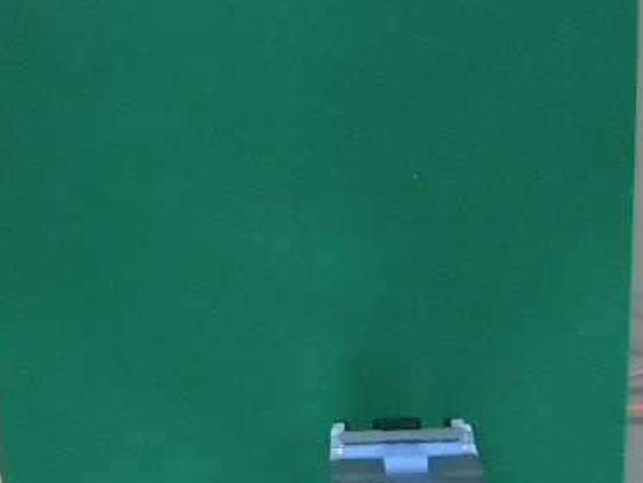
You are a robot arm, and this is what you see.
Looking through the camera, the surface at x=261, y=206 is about 0.182 m away.
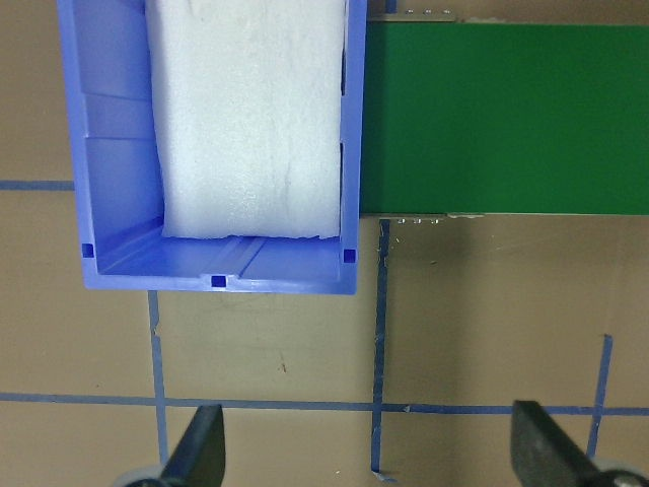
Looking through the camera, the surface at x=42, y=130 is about 0.458 m away.
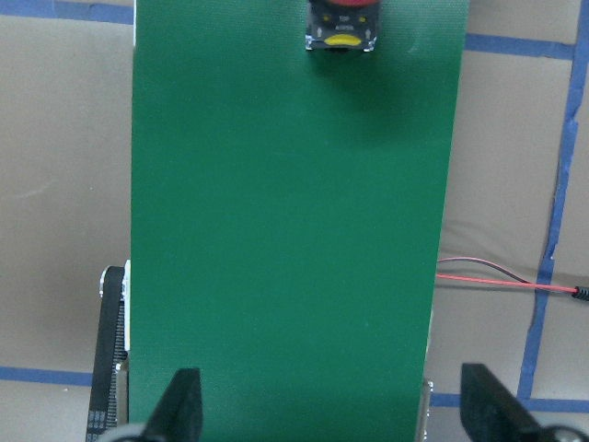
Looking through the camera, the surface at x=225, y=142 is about 0.200 m away.
